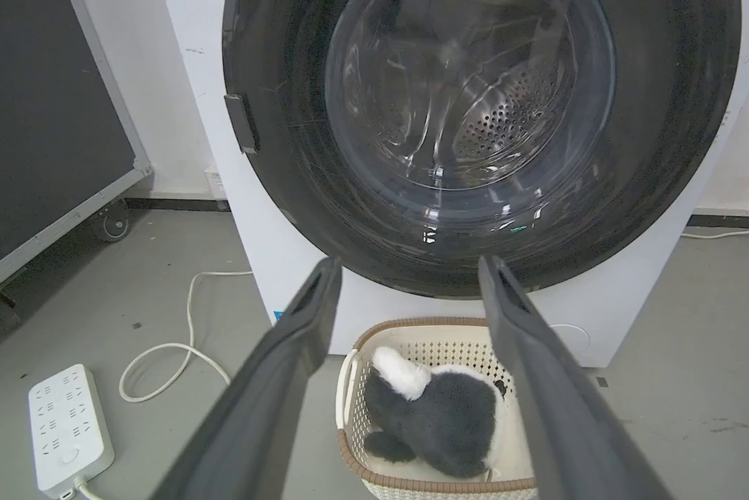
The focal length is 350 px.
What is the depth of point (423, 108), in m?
0.409
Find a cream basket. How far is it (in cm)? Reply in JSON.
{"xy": [436, 341], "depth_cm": 56.8}
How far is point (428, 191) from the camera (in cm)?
46.4
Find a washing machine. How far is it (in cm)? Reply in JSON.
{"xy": [442, 132], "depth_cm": 42.4}
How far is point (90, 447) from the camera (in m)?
0.515
